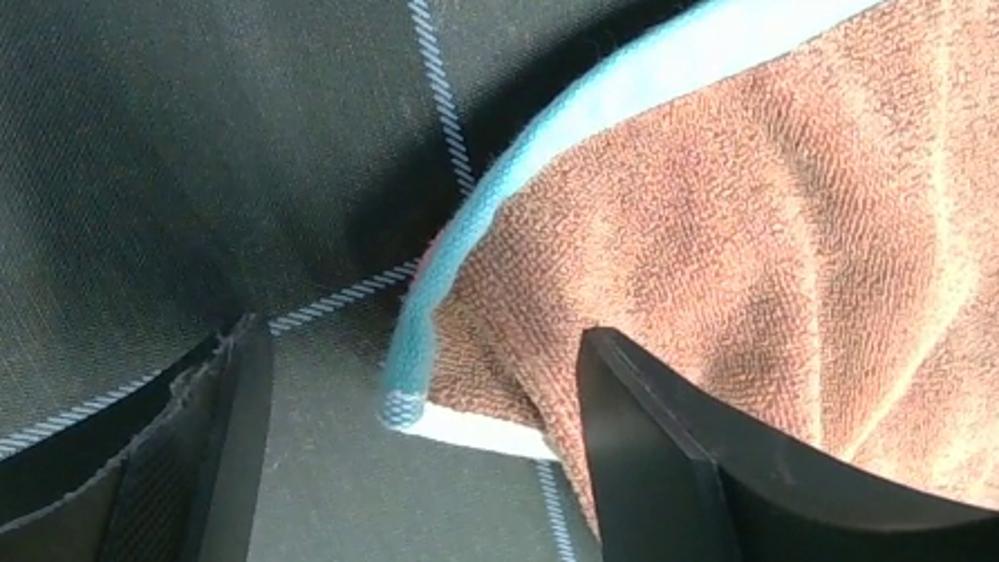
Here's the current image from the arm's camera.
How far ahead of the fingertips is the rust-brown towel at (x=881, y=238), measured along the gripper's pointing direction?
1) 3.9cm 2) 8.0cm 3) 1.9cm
1) 3.9cm
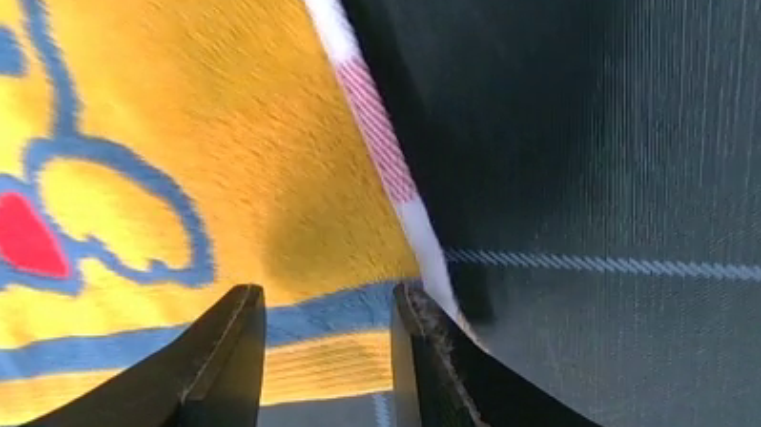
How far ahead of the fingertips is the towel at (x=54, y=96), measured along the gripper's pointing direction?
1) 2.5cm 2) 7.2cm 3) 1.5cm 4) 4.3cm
4) 4.3cm
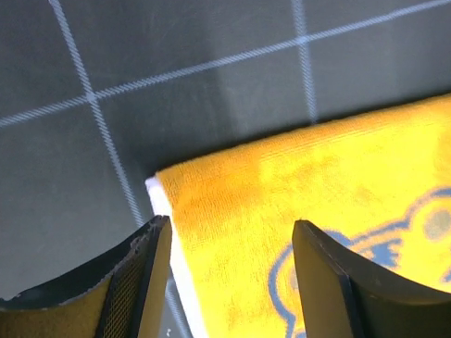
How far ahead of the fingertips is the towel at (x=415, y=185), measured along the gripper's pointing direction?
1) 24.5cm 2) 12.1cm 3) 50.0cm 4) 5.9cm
4) 5.9cm
